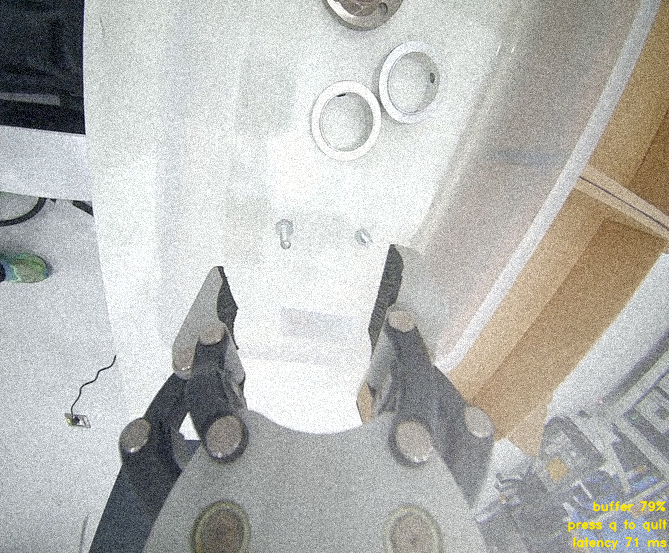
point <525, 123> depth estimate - 14.9 cm
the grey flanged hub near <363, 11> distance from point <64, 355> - 159.1 cm
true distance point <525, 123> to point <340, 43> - 13.1 cm
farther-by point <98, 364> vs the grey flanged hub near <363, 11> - 97.5 cm
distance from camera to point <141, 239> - 20.5 cm
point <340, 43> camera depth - 16.0 cm
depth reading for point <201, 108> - 16.8 cm
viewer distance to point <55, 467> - 152.3 cm
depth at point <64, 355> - 107.8 cm
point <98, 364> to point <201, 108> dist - 144.4 cm
